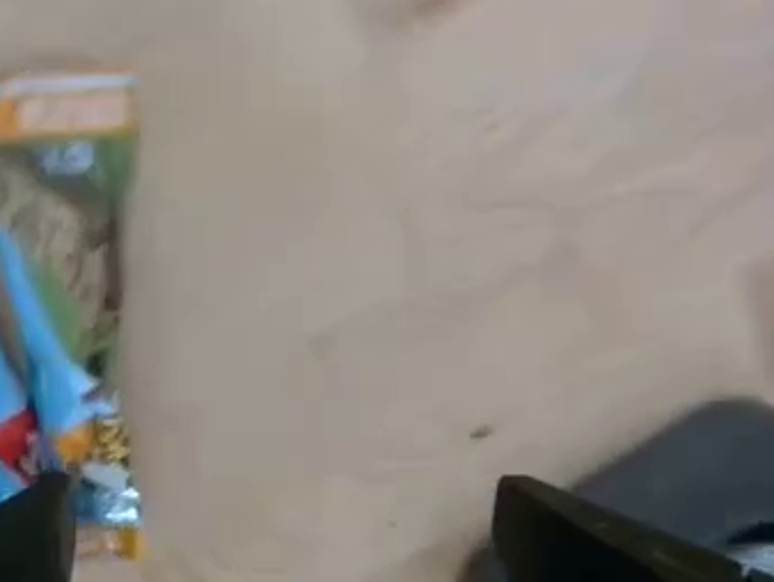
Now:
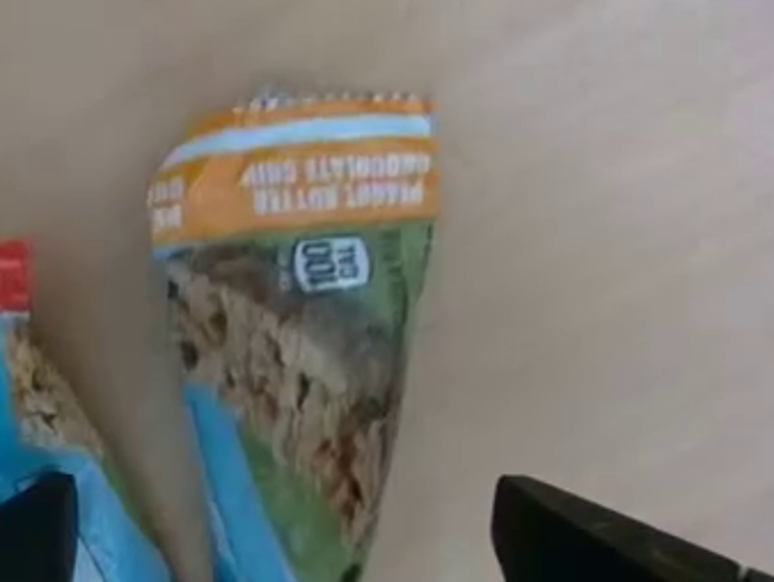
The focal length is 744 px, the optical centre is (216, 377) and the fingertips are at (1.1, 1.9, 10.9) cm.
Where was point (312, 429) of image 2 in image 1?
[60, 247]
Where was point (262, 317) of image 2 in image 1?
[30, 188]
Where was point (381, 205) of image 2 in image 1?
[98, 124]
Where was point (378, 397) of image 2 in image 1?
[101, 234]
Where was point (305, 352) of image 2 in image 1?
[55, 207]
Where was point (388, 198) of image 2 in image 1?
[102, 120]
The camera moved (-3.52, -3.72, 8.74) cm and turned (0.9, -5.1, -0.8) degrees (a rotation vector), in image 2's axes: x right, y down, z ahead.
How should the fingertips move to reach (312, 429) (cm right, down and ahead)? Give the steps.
Match in image 1: (60, 247)
Lens distortion: small
Corrected for the turn = (60, 247) rotated by (-0.9, 5.1, 0.8) degrees = (130, 259)
Shift in x = 130 - 312 = -182 px
Pixels from centre = 130 - 216 = -86 px
Depth = (focal length * move right - pixels from centre * move ahead) / shift = (744 * (-3.52) - (-86) * 8.74) / (-182) = (-2618.88 - (-751.64)) / (-182) = -1867.24 / (-182) = 10.3 cm
Right of the camera = (x - centre x) * depth / focal length = (312 - 216) * 10.3 / 744 = 1.3 cm
Down from the camera = (y - centre y) * depth / focal length = (429 - 377) * 10.3 / 744 = 0.7 cm
Offset = (right, down, depth) - fingertips = (1.3, 0.7, 10.3) - (1.1, 1.9, 10.9) = (0.2, -1.2, -0.6) cm
Between the fingers? maybe
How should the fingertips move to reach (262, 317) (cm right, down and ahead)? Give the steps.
Match in image 1: (30, 188)
Lens distortion: small
Corrected for the turn = (30, 188) rotated by (-0.9, 5.1, 0.8) degrees = (102, 202)
Shift in x = 102 - 262 = -160 px
Pixels from centre = 102 - 216 = -114 px
Depth = (focal length * move right - pixels from centre * move ahead) / shift = (744 * (-3.52) - (-114) * 8.74) / (-160) = (-2618.88 - (-996.36)) / (-160) = -1622.52 / (-160) = 10.1 cm
Right of the camera = (x - centre x) * depth / focal length = (262 - 216) * 10.1 / 744 = 0.6 cm
Down from the camera = (y - centre y) * depth / focal length = (317 - 377) * 10.1 / 744 = -0.8 cm
Offset = (right, down, depth) - fingertips = (0.6, -0.8, 10.1) - (1.1, 1.9, 10.9) = (-0.5, -2.7, -0.8) cm
Between the fingers? no
